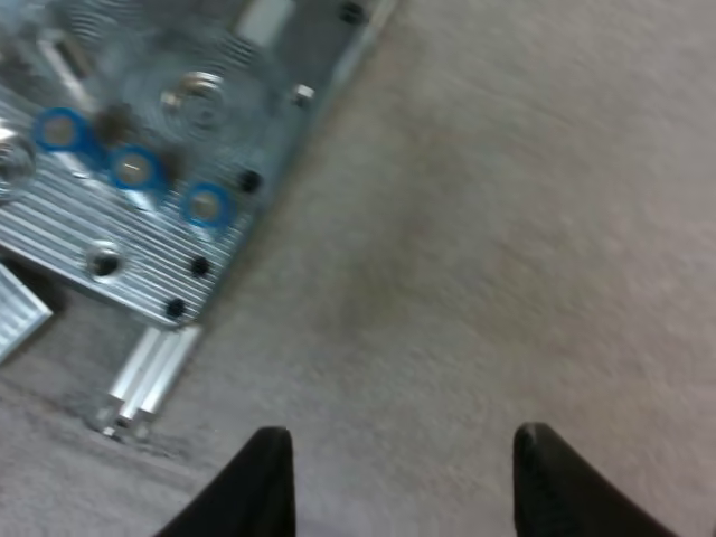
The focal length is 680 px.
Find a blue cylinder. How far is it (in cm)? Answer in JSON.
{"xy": [60, 131], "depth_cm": 26.1}
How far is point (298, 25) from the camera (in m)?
0.324
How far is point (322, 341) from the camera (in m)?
0.376
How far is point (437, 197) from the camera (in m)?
0.391
